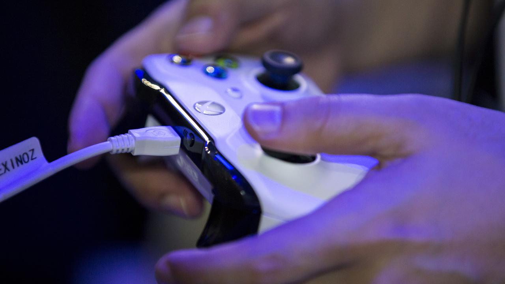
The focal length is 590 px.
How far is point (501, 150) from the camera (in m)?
0.273
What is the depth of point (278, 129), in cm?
26.9
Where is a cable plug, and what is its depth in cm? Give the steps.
Pixel: (147, 142)
Edge pixels: (107, 140), (180, 140)
Apparent size = 180 − 107 = 73 px
True size ≈ 3.6 cm
Distance from the camera = focal length × true size / apparent size = 590 × 3.6 / 73 = 29.1 cm
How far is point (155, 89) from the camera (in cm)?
32.2
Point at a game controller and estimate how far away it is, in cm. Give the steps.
Pixel: (232, 149)
Edge pixels: (161, 54), (306, 212)
Apparent size = √((306 − 161)² + (212 − 54)²) = 214 px
True size ≈ 10.5 cm
Distance from the camera = focal length × true size / apparent size = 590 × 10.5 / 214 = 28.9 cm
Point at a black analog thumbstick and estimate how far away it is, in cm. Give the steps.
Pixel: (280, 70)
Edge pixels: (277, 50), (282, 90)
Apparent size = √((282 − 277)² + (90 − 50)²) = 40 px
True size ≈ 2.4 cm
Distance from the camera = focal length × true size / apparent size = 590 × 2.4 / 40 = 35.4 cm
